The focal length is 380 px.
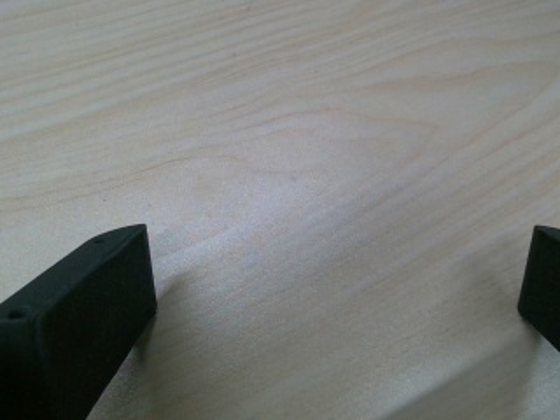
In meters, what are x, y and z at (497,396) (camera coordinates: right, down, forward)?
(0.060, 0.052, 0.101)

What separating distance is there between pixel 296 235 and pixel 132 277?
5.8 cm

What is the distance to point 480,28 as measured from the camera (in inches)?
6.74

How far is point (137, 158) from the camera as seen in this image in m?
0.14

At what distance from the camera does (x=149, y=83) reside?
6.16 inches

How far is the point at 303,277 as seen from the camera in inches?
4.65

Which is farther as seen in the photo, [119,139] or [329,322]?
[119,139]

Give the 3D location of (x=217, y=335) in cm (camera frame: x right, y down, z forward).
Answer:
(-1.8, 3.6, 11.1)

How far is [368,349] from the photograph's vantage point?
108mm

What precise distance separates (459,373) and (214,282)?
0.249 ft

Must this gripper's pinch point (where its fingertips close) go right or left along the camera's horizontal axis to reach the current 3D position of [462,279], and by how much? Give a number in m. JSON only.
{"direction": "right", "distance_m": 0.042}

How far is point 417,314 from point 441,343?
0.42 inches

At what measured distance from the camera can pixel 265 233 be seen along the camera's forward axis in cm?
12.5

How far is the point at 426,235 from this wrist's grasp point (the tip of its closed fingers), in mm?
35

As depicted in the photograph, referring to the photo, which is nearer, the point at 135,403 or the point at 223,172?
the point at 135,403

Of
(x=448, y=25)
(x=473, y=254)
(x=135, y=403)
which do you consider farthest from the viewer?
(x=448, y=25)

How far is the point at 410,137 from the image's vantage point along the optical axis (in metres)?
0.14

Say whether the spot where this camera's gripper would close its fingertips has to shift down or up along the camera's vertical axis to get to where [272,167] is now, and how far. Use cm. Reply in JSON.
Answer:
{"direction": "up", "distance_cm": 2.3}

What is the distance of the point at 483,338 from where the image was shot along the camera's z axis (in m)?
0.11

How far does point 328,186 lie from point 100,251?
80 millimetres

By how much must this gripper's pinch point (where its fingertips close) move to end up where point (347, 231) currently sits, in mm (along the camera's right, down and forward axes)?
(6, 0, 12)

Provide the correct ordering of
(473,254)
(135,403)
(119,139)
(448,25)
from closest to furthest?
(135,403) < (473,254) < (119,139) < (448,25)

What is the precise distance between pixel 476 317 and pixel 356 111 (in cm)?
8.6

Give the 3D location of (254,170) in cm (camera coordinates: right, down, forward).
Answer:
(-0.9, -1.4, 13.6)

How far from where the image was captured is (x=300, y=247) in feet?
0.40

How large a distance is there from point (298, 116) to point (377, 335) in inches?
3.35

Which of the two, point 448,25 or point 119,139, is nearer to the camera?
point 119,139
